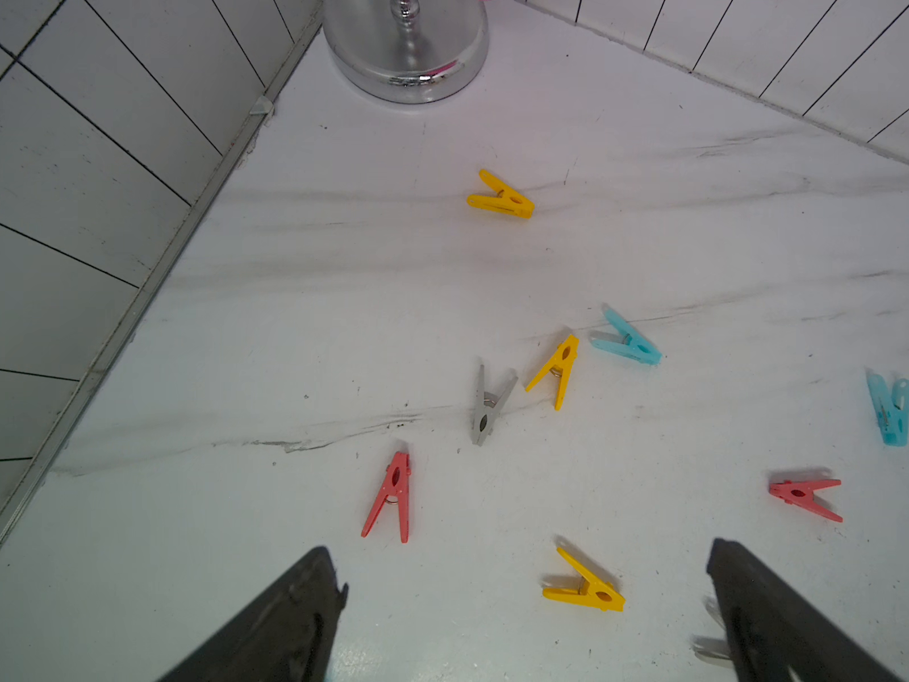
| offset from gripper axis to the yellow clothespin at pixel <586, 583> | Right 5.3 centimeters, down 17.5 centimeters. |
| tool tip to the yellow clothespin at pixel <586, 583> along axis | 10.5 centimeters. |
